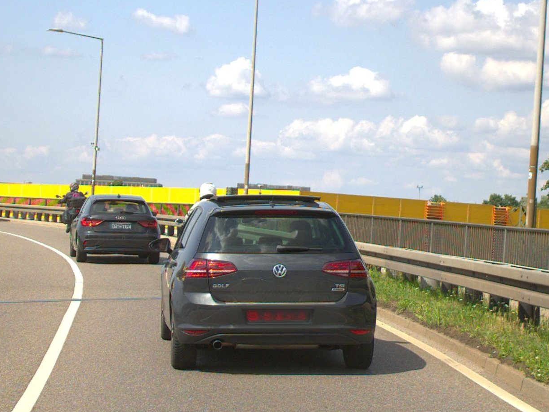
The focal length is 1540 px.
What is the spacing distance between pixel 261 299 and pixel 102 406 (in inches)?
69.9

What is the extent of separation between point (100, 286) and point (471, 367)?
11107 mm

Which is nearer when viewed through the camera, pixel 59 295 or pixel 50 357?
pixel 50 357

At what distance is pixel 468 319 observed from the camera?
16.1 metres

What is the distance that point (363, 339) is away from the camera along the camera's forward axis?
479 inches

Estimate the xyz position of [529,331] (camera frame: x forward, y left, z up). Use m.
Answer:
(14.74, -2.43, -1.19)

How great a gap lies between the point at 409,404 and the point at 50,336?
5.53 meters

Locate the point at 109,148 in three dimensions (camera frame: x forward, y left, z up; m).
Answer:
(70.92, 7.59, 2.63)

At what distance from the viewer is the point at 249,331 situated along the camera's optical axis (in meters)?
12.0

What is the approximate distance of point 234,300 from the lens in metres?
12.0

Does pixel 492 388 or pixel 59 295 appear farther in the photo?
pixel 59 295

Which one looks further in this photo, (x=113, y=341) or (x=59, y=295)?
(x=59, y=295)

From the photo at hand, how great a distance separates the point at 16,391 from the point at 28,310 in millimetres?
7458

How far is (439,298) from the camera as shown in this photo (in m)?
19.1

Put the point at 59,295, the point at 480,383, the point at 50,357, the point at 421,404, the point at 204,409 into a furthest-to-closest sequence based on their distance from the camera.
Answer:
1. the point at 59,295
2. the point at 50,357
3. the point at 480,383
4. the point at 421,404
5. the point at 204,409

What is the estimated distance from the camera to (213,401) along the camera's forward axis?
11278 mm

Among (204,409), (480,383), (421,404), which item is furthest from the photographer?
(480,383)

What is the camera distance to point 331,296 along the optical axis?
478 inches

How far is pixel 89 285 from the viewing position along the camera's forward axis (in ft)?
78.1

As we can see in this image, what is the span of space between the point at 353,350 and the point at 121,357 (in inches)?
110

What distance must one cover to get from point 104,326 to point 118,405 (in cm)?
636

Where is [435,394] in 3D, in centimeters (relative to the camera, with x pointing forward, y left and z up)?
(1188, -124, -144)

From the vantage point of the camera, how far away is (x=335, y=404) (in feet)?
36.4
